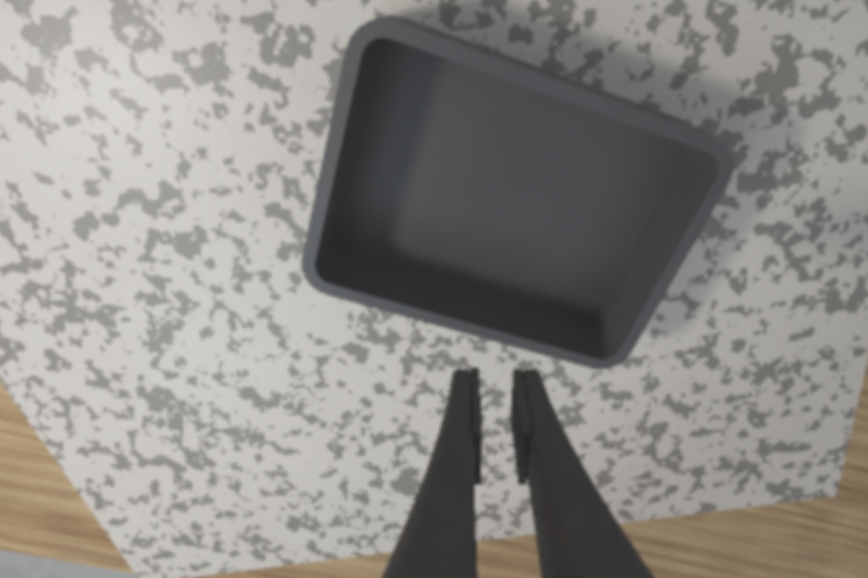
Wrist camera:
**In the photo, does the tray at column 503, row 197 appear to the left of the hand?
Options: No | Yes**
No

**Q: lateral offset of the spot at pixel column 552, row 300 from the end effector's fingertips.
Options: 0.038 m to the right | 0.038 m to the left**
0.038 m to the right

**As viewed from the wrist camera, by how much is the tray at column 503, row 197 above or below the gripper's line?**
0.013 m up.

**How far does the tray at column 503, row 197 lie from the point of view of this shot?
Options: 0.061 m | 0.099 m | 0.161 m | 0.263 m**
0.263 m

